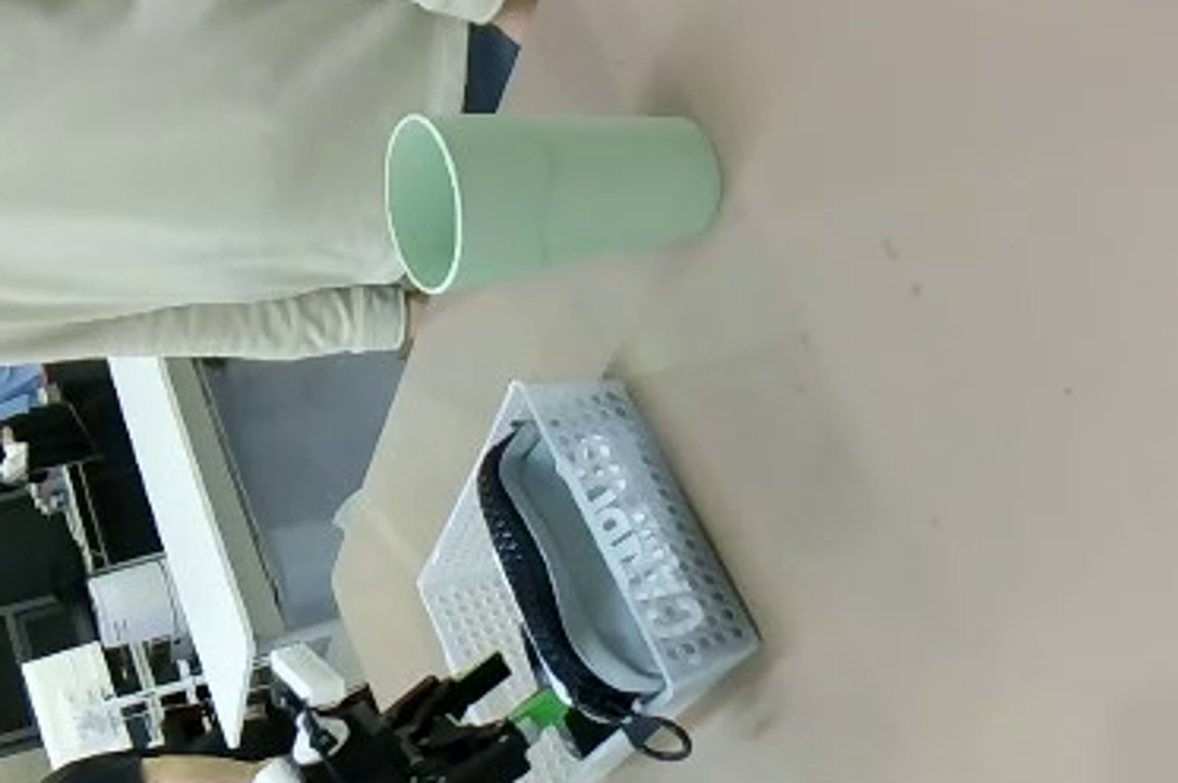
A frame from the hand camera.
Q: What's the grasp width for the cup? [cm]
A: 6.8
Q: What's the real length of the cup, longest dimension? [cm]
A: 16.2
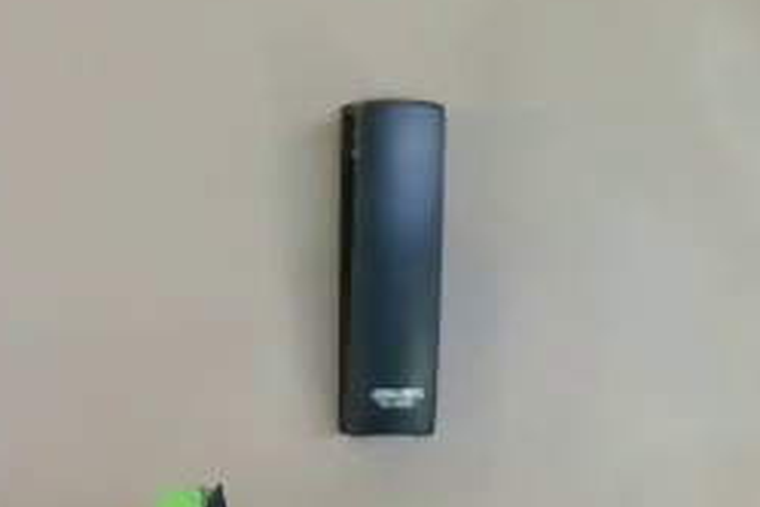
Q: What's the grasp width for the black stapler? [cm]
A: 3.4
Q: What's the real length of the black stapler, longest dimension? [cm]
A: 11.0
